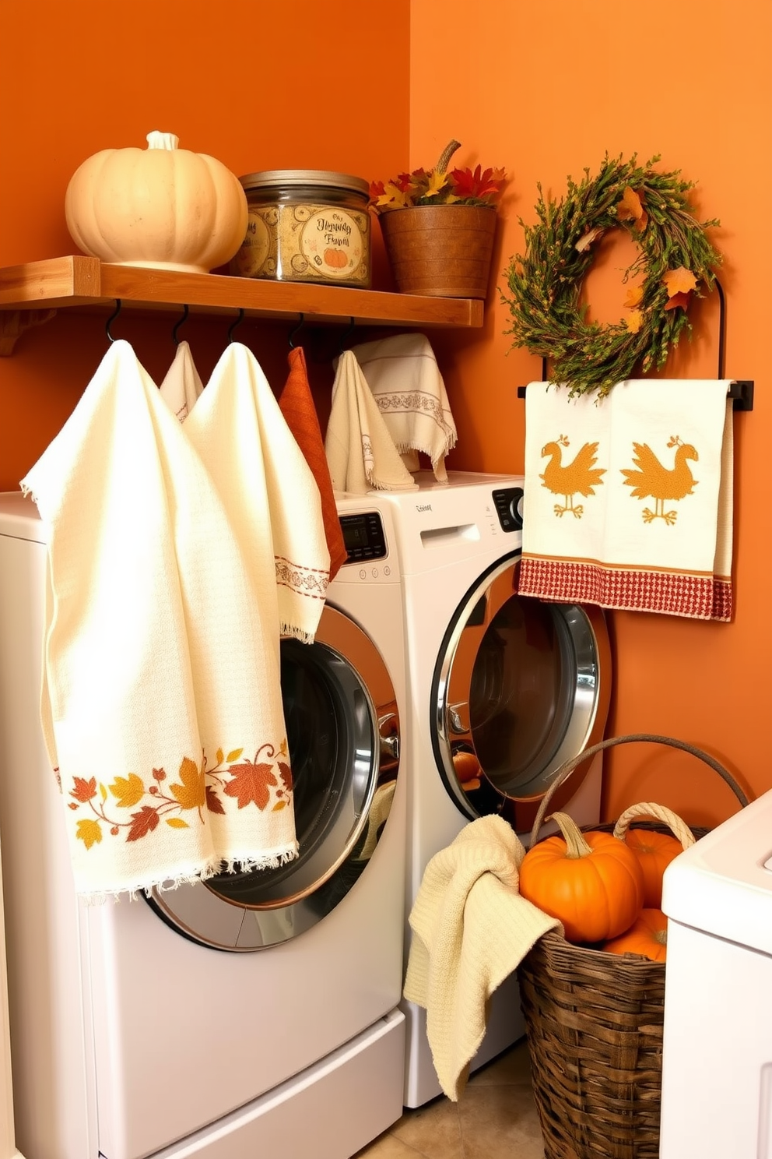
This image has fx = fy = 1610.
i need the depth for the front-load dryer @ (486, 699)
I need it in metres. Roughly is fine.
Estimated at 2.6 m.

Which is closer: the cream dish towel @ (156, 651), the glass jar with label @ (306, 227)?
the cream dish towel

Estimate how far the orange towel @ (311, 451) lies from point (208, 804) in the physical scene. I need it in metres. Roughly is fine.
~0.5 m

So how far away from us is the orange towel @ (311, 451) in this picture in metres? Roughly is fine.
2.3 m from the camera.

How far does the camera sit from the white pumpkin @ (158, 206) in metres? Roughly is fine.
2.3 m, roughly.

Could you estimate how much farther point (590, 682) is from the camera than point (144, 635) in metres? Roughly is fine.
Approximately 0.7 m.

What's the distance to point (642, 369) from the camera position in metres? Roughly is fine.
2.6 m, roughly.

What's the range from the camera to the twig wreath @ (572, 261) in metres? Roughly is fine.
That's 2.6 m.

